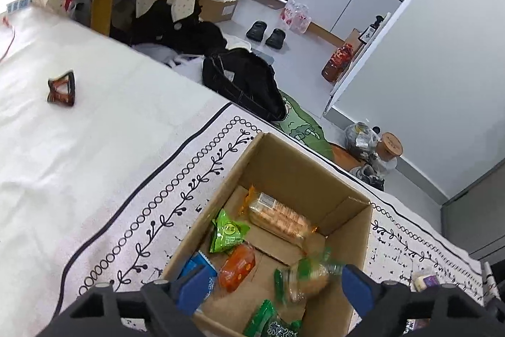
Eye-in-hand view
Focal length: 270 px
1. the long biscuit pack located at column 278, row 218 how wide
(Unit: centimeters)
About 3.6 cm across.
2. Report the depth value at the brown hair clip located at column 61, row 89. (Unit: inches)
About 11.2 in.
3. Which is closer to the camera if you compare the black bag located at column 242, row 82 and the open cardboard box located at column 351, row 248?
The open cardboard box sits closer.
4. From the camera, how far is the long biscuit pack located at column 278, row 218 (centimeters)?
Approximately 30.2 cm.
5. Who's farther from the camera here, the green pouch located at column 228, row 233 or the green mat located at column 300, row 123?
My answer is the green mat.
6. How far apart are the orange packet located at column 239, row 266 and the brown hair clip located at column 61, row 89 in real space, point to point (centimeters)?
Looks like 38.1 cm.
